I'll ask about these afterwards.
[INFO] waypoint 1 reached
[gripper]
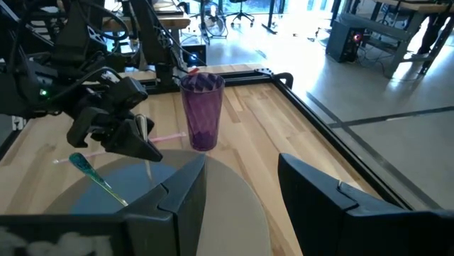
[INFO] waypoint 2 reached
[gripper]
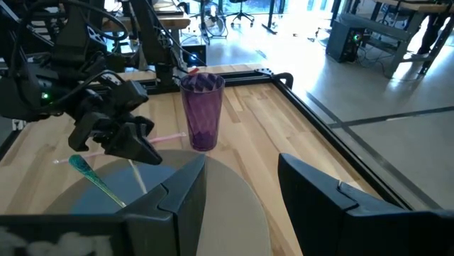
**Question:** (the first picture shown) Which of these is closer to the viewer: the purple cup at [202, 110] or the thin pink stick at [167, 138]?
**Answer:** purple cup

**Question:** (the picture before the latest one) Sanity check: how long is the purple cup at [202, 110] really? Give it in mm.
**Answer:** 170

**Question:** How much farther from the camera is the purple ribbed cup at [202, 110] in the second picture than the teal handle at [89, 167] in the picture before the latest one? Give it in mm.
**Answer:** 87

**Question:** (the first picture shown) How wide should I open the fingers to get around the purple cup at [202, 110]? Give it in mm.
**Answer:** 75

